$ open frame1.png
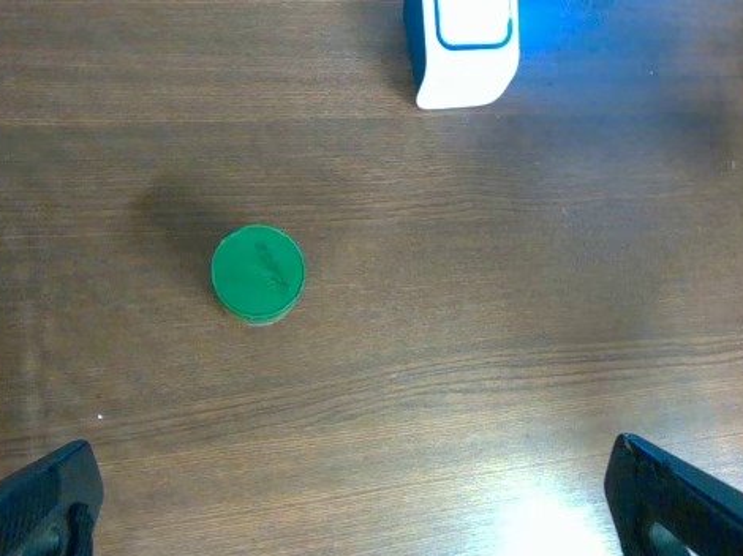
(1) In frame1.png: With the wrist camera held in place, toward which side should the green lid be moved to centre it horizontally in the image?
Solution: right
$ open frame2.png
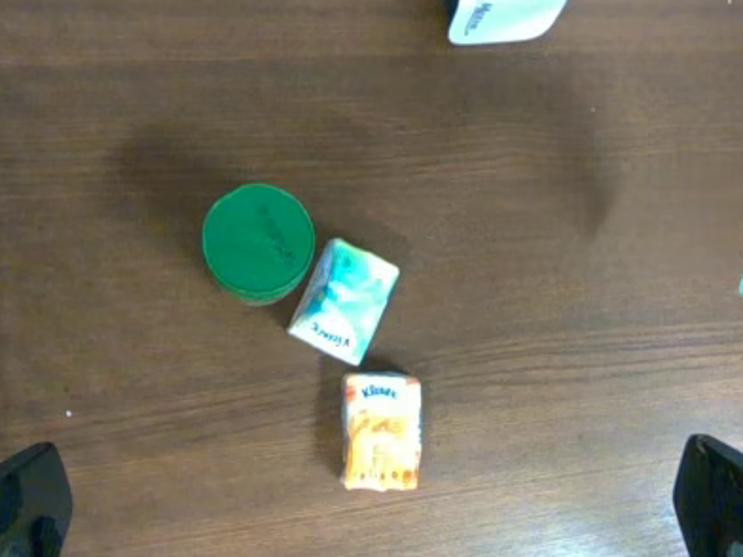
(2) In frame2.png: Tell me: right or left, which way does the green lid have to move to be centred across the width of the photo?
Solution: right
